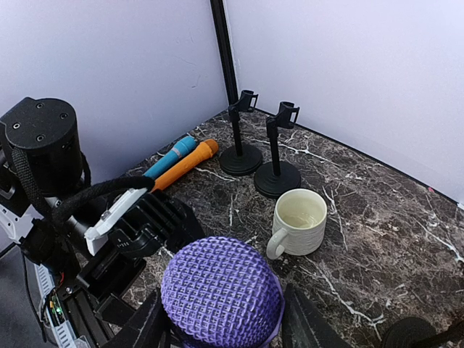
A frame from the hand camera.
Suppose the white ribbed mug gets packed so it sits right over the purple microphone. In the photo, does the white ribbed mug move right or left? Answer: left
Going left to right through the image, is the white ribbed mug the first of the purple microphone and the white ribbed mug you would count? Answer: no
